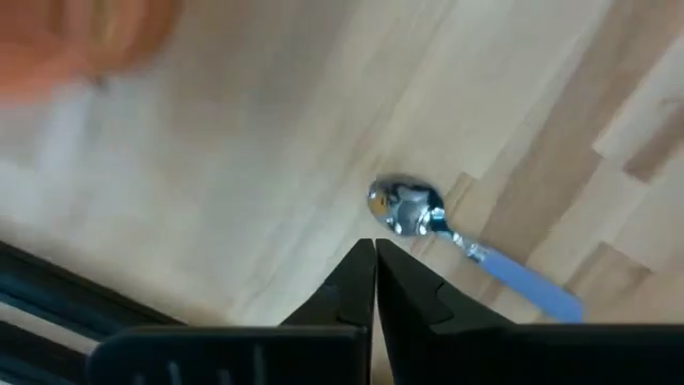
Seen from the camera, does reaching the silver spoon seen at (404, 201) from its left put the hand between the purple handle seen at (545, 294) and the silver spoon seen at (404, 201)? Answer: no
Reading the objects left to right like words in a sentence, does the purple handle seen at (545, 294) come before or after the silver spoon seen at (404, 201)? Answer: after
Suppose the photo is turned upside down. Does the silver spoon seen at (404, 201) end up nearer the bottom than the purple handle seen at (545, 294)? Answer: yes
